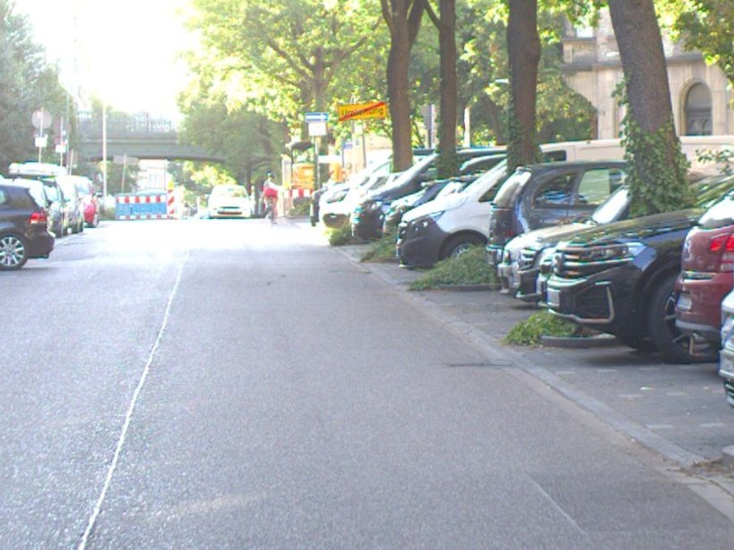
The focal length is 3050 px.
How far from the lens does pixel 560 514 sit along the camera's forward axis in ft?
45.7

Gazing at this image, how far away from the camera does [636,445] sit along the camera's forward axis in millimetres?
17508

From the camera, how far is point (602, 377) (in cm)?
2286

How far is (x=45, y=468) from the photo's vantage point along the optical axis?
16.1 metres

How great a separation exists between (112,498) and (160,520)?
0.81 m

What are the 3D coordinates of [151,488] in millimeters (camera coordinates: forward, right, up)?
(14986, -1054, -1037)

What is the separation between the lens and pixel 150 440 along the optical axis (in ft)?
58.1

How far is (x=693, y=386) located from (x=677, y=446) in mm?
4397

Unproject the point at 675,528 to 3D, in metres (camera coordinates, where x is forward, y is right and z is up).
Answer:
(13.32, 1.35, -1.10)

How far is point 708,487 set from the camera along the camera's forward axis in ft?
48.7

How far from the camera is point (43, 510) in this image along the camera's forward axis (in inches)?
552

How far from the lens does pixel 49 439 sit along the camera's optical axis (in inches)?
703

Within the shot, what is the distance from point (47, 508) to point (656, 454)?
4246mm

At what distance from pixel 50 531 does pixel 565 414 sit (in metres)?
7.03

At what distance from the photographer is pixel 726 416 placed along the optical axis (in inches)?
763

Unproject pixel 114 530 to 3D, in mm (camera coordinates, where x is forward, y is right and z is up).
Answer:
(13166, -1087, -1095)
